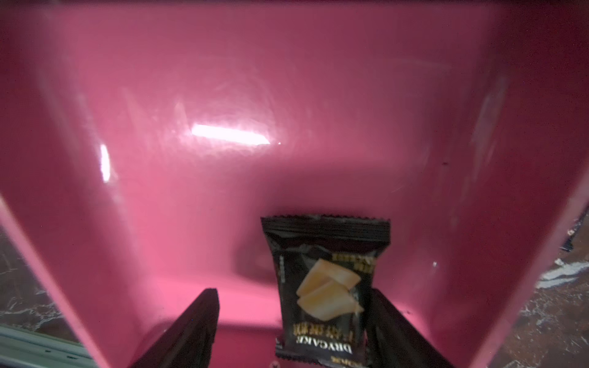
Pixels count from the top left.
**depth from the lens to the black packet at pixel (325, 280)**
Looks like 8.2 cm.

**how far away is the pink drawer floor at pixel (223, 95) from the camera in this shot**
It's about 7.8 cm away.

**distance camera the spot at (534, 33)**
Roughly 6.0 cm from the viewpoint.

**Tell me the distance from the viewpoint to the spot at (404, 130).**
Depth: 7.8 cm.

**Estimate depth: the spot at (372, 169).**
Around 8.4 cm.

